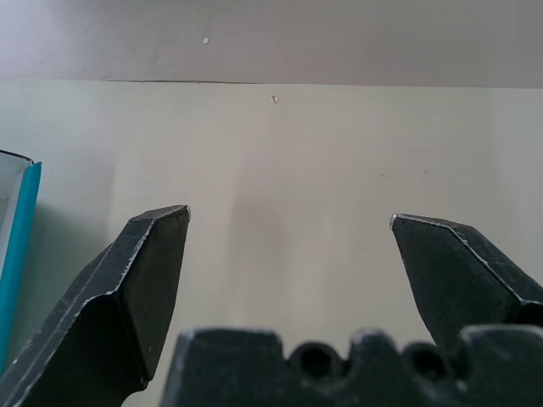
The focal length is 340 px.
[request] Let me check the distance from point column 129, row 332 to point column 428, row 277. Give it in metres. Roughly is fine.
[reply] 0.07 m
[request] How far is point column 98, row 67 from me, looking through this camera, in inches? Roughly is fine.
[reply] 6 in
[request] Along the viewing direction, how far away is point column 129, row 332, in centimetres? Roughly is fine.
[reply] 6 cm
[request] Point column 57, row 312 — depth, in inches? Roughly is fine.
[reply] 2 in
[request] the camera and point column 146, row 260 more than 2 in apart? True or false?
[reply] true
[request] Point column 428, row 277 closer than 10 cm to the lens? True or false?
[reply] true
